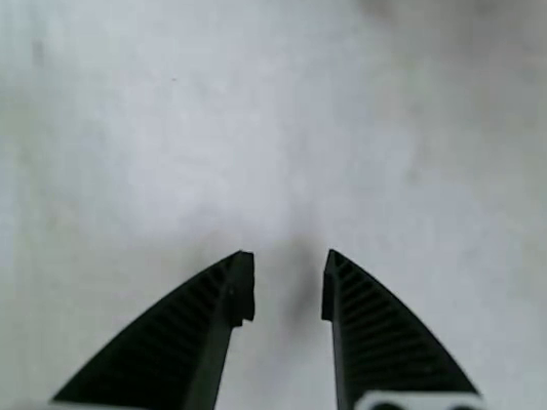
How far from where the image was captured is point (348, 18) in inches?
5.18

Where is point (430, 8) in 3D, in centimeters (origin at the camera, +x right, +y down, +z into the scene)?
(4.3, -5.4, 12.7)

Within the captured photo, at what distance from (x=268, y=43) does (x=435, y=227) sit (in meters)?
0.07

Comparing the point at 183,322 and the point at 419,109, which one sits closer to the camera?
the point at 183,322

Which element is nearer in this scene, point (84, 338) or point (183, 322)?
point (183, 322)

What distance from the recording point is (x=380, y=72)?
0.13 meters

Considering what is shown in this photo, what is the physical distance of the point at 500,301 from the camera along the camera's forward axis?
123 millimetres

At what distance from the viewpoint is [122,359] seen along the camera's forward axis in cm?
9.3

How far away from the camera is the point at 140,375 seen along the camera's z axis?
0.09 meters

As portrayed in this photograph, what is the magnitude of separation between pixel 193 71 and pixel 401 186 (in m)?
0.07

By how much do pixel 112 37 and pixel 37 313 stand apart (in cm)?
8.9

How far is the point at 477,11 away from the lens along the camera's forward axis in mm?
125

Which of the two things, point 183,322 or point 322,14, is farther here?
point 322,14

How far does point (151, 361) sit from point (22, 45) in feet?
0.38

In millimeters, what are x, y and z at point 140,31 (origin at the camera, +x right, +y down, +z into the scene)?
(-41, -53, 143)

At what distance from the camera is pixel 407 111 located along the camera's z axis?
12.8cm

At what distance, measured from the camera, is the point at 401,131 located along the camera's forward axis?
128 mm

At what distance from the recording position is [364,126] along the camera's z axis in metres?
0.13

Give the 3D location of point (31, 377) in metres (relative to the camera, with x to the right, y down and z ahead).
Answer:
(-0.075, 0.054, 0.146)

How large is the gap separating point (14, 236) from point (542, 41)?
0.16 meters
